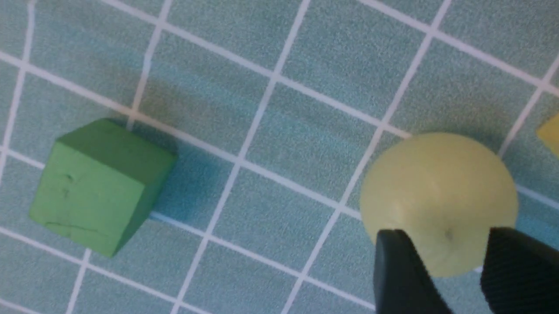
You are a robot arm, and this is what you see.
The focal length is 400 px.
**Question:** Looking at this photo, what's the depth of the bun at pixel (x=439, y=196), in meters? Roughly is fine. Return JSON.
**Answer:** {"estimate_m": 0.13}

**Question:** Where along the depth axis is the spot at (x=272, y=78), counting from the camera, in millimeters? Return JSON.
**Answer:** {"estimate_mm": 164}

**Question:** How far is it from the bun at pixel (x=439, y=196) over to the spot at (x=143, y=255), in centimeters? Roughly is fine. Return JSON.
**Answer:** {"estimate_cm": 14}

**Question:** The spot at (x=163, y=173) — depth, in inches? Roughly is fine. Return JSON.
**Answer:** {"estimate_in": 7}

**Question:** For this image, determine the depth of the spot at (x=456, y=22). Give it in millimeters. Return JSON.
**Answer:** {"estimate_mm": 150}

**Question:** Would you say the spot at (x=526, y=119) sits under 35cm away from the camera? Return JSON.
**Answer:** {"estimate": true}

